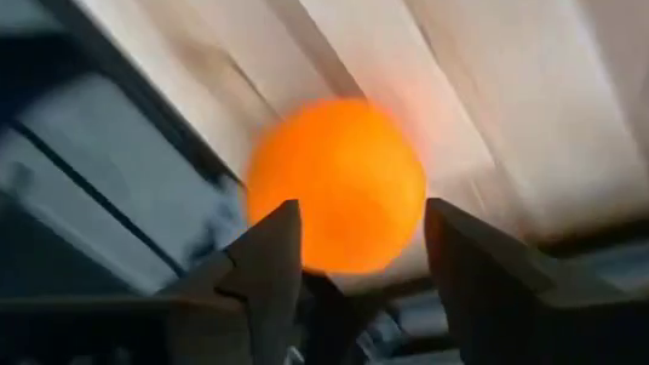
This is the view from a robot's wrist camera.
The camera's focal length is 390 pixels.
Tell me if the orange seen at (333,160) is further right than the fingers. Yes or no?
No
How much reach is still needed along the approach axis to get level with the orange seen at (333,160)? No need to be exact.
Roughly 4 centimetres
